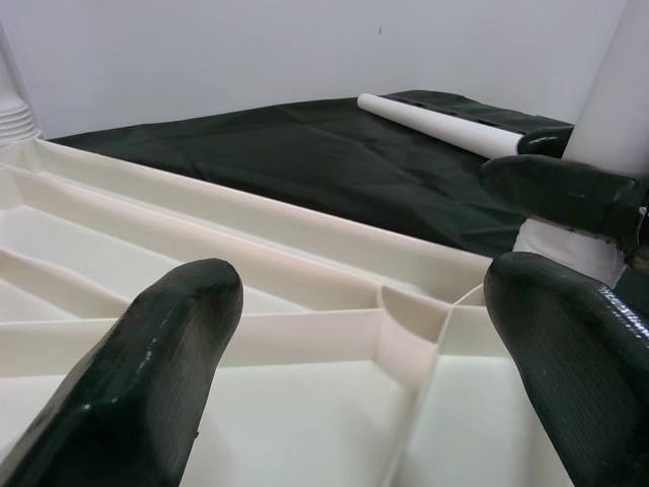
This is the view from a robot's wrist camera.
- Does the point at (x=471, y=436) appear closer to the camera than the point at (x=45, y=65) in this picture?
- yes
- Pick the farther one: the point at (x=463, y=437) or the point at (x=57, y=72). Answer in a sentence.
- The more distant is the point at (x=57, y=72).
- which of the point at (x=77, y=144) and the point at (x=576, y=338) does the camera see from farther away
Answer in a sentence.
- It's the point at (x=77, y=144).
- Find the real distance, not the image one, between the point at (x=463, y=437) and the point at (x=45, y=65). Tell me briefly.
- Approximately 51.1 centimeters.
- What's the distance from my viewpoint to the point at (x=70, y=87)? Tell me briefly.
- Estimated at 44.6 centimeters.
